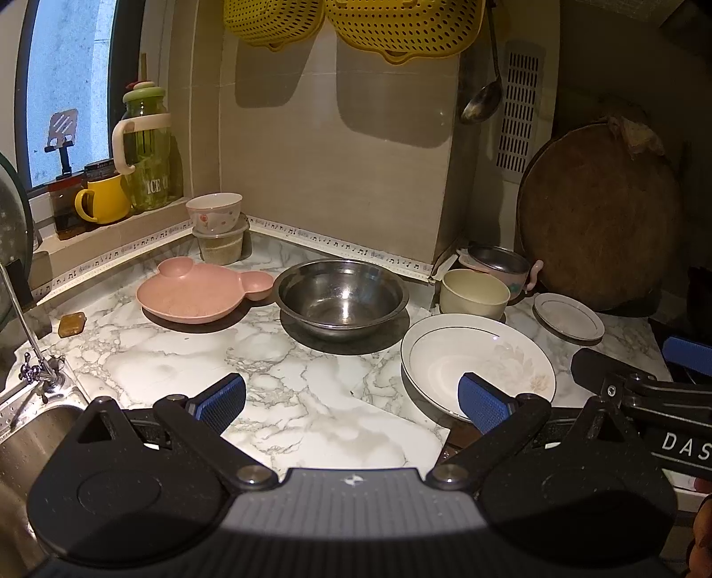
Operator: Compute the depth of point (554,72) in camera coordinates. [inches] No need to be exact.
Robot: 17 in
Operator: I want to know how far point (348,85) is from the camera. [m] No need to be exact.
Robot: 0.43 m
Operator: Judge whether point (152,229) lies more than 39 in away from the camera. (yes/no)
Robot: no
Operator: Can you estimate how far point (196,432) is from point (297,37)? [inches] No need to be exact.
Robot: 23 in
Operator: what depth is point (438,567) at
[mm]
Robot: 36 mm
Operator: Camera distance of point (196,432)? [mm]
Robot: 73 mm
